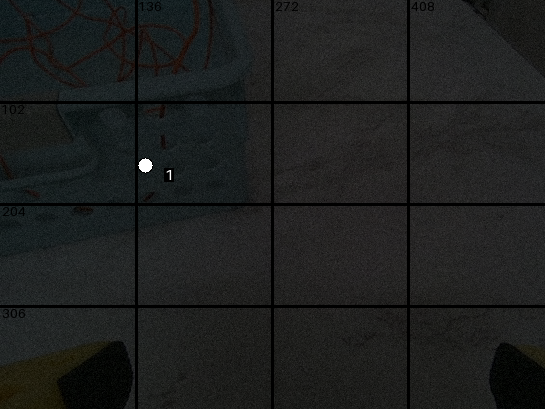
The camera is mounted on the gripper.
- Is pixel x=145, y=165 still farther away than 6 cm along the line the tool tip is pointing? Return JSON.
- {"estimate": true}
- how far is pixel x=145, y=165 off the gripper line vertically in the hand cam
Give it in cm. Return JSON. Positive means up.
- {"up_cm": 2.3}
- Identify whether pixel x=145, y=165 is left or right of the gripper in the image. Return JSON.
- {"estimate": "left"}
